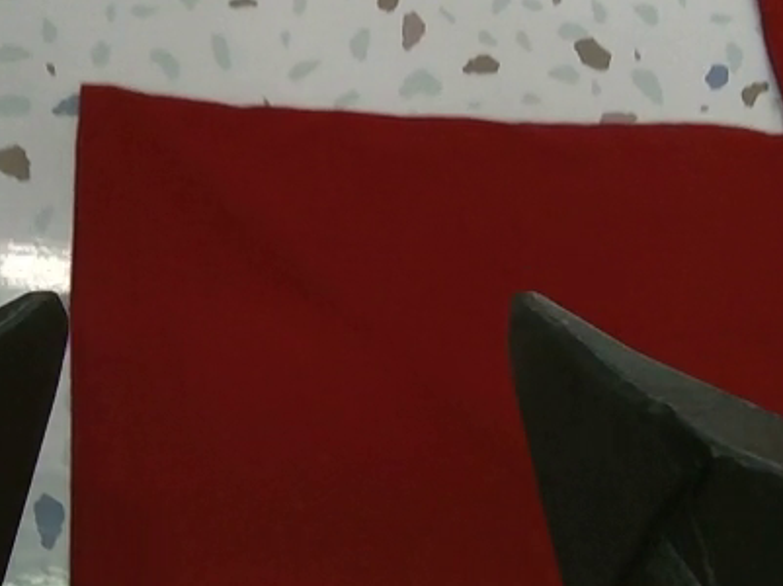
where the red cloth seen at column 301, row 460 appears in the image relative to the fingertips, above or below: below
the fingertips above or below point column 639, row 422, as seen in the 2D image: above
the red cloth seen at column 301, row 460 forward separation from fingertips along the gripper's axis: 53 millimeters
